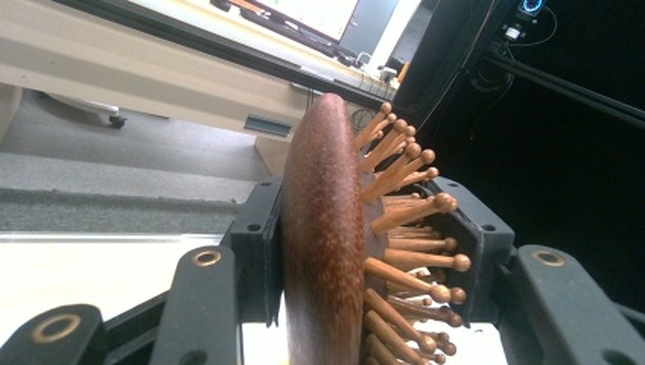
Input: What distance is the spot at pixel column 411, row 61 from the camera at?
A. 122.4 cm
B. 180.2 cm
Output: A
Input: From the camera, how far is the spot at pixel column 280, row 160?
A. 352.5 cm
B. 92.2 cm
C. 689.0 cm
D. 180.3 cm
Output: D
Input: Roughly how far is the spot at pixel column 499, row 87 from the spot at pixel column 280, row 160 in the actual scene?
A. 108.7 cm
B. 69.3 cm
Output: A
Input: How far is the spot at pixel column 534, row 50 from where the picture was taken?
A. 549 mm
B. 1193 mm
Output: B
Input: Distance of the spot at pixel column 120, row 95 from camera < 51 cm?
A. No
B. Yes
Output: A
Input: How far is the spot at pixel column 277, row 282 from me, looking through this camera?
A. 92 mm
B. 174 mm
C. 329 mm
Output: A
